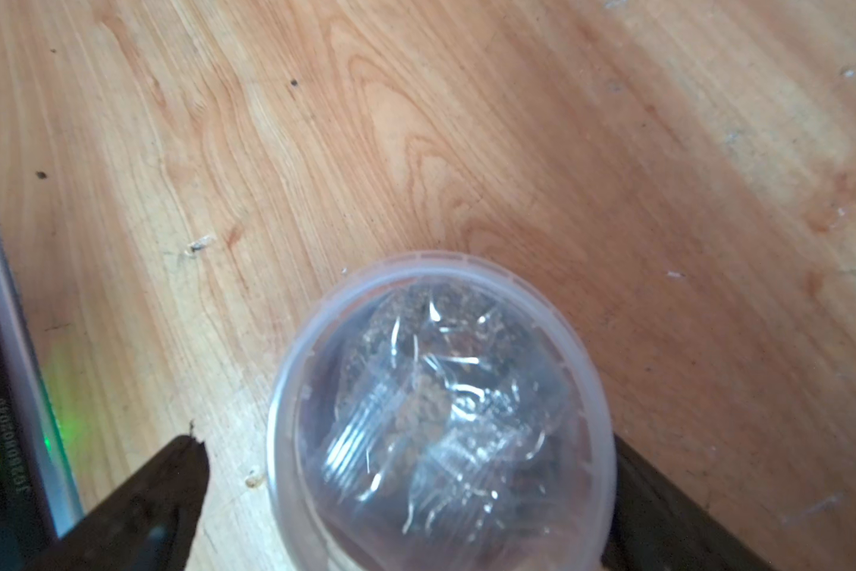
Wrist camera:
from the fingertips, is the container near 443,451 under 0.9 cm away No.
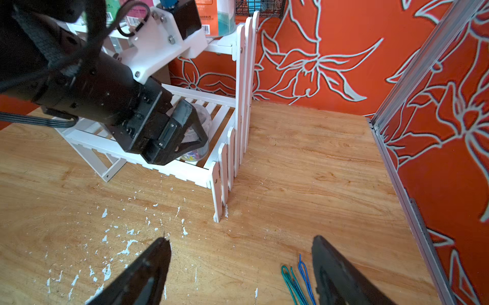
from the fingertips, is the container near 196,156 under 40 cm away Yes.
